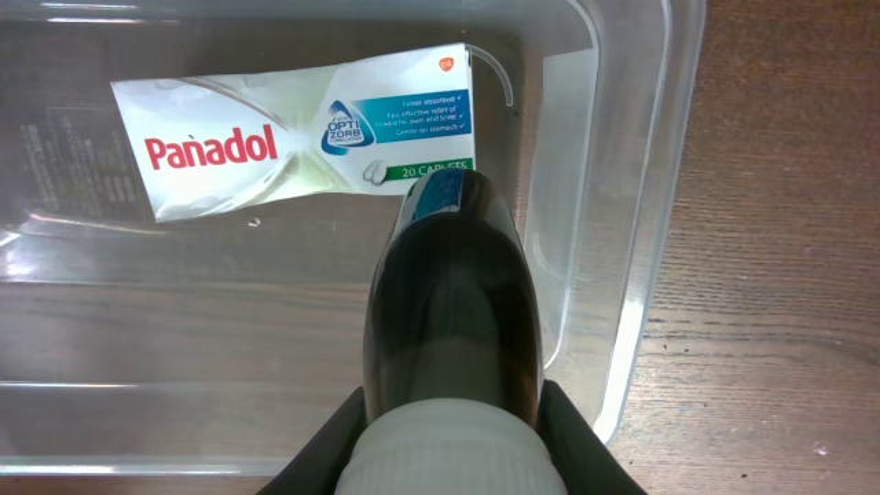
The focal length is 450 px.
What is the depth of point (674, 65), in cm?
18.2
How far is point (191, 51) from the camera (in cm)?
17.7
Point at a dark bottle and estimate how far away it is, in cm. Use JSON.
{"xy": [454, 330], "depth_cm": 7.6}
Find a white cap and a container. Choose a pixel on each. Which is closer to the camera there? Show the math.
White cap: pixel (447, 446), depth ≈ 5.8 cm
Container: pixel (182, 325), depth ≈ 21.9 cm
Compare the depths: 5.8 < 21.9
Closer to the camera: white cap
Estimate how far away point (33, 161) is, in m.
0.19
